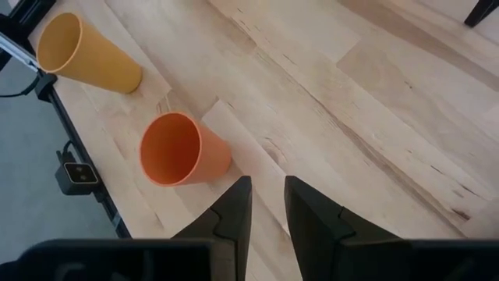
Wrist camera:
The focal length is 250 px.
Question: If the arm must approach the yellow-orange cup @ (79,55) from the side without crossing over the orange-red cup @ (184,152) in the image, should it come from the left or right?
A. left
B. right
Answer: A

Question: If the box drawn around the yellow-orange cup @ (79,55) is expanded until it covers the orange-red cup @ (184,152) too, which vertical edge of the box stays where it was, the left or right one?
A. left
B. right
Answer: A

Question: If y coordinates were measured upward from the bottom edge of the photo, which of the yellow-orange cup @ (79,55) or the orange-red cup @ (184,152) would have the larger y?
A. the yellow-orange cup
B. the orange-red cup
Answer: A

Question: If each object's y is its pixel distance from the top edge of the image, which is farther from zero, the yellow-orange cup @ (79,55) or the orange-red cup @ (184,152)?
A. the orange-red cup
B. the yellow-orange cup
Answer: A

